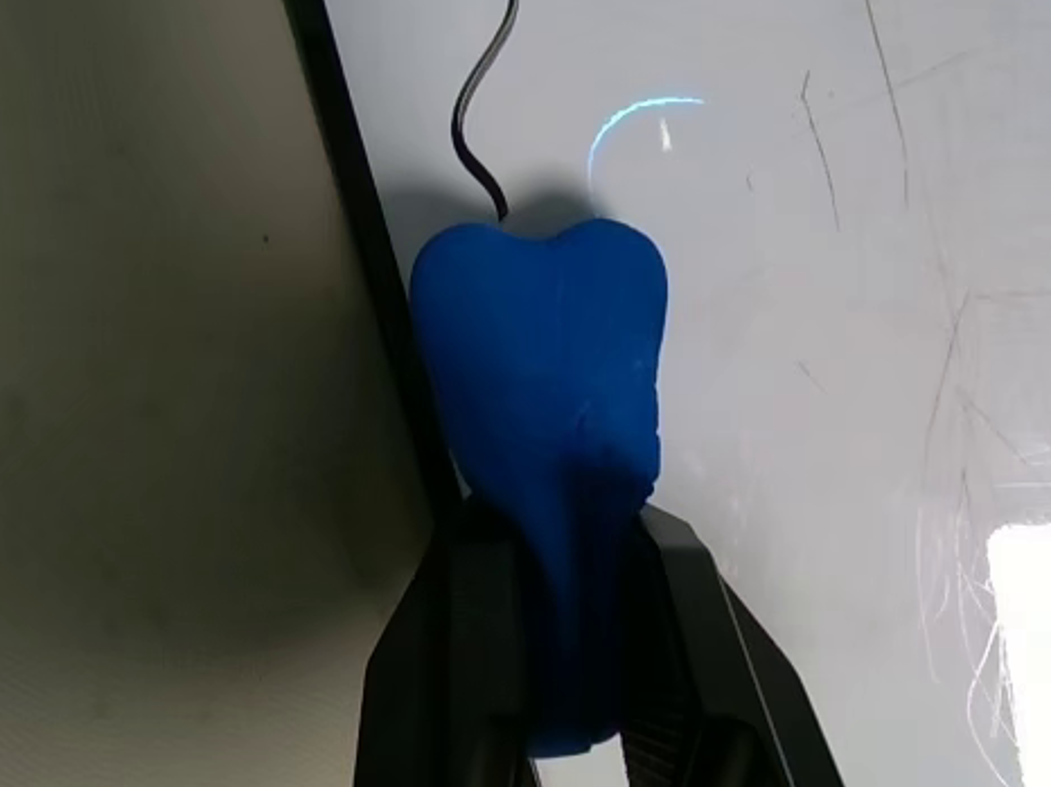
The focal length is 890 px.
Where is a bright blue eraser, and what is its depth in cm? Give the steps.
Position in the image: (540, 400)
Endpoints: (536, 240), (554, 753)
Apparent span = √((554 − 536)² + (753 − 240)²) = 513 px
True span ≈ 6.8 cm
Distance from the camera = focal length × true span ÷ apparent span = 890 × 6.8 ÷ 513 = 11.8 cm
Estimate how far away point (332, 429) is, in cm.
14.1
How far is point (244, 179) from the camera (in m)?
0.130
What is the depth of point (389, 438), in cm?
14.5
